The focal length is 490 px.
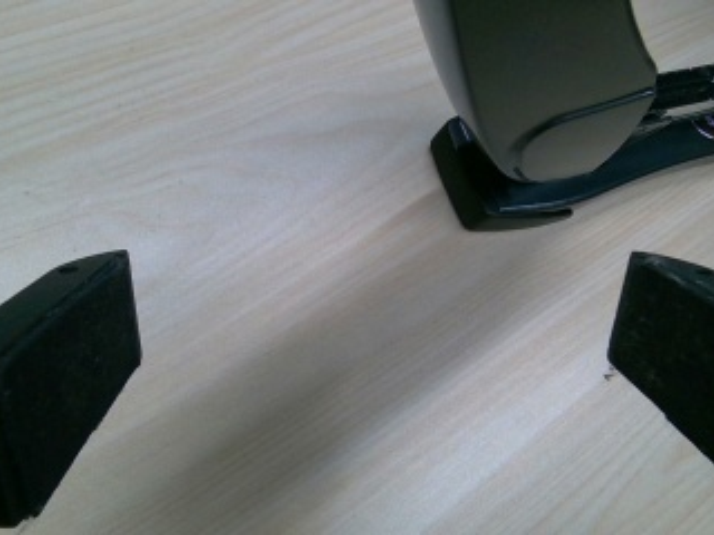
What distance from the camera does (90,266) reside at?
82mm

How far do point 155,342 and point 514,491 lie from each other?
13.3cm

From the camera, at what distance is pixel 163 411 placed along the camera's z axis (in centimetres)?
15.2

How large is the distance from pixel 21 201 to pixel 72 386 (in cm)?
12.4

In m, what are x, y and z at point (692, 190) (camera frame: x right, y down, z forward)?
(0.161, -0.037, 0.236)

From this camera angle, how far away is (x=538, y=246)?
0.672ft

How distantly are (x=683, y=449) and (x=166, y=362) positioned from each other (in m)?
0.196

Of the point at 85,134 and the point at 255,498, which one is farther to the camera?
the point at 85,134

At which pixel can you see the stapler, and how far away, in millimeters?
(547,90), 106 millimeters

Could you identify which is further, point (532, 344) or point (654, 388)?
point (532, 344)

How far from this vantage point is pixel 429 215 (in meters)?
0.198

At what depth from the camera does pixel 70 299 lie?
0.072 m

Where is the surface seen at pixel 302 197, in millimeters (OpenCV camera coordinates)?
(-21, -27, 187)

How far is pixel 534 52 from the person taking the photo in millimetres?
92

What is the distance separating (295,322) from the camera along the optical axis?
0.171m

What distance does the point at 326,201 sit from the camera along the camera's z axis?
18.9 centimetres

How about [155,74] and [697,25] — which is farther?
[697,25]

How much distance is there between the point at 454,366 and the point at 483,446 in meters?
0.029
